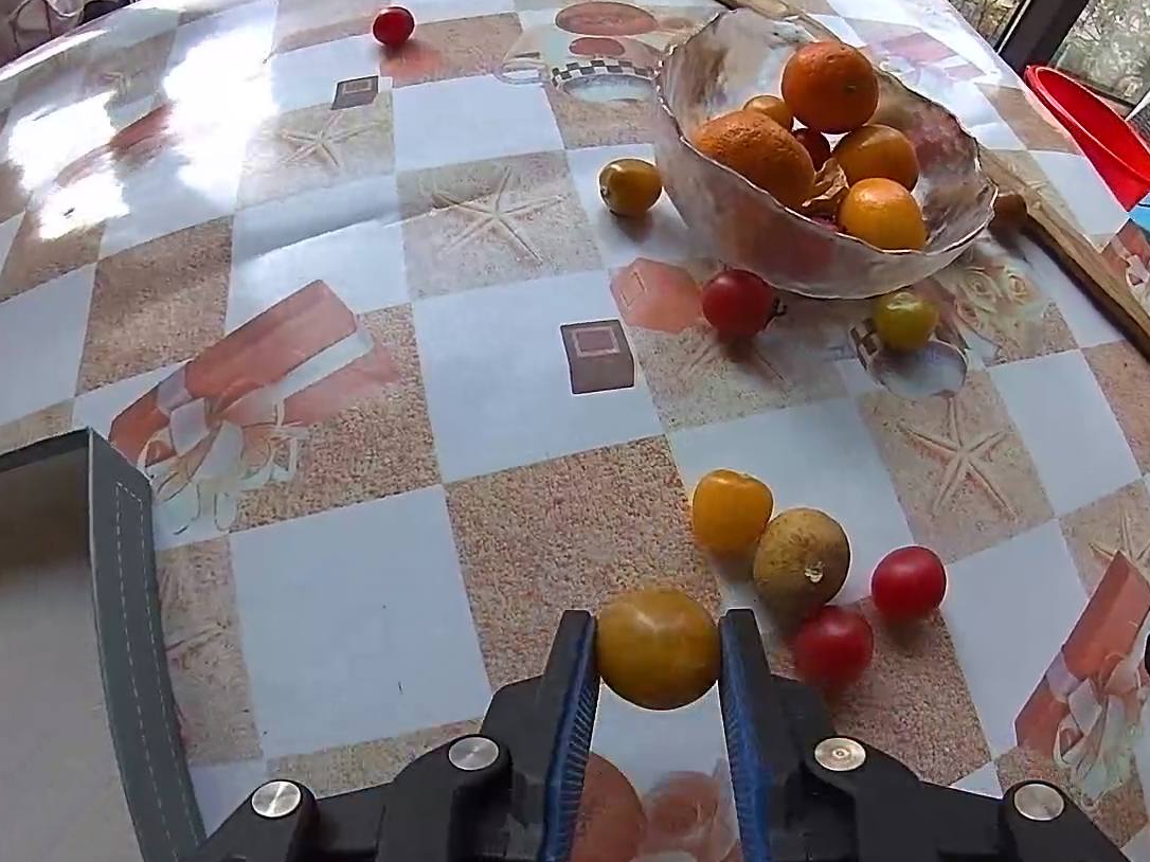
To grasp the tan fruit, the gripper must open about 1.1 in.
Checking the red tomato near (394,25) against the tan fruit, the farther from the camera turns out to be the red tomato.
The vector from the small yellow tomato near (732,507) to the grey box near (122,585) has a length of 6.4 in.
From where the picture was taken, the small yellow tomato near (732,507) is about 6.6 in away.
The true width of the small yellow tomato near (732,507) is 0.8 in.
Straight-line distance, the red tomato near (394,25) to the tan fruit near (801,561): 11.4 in.
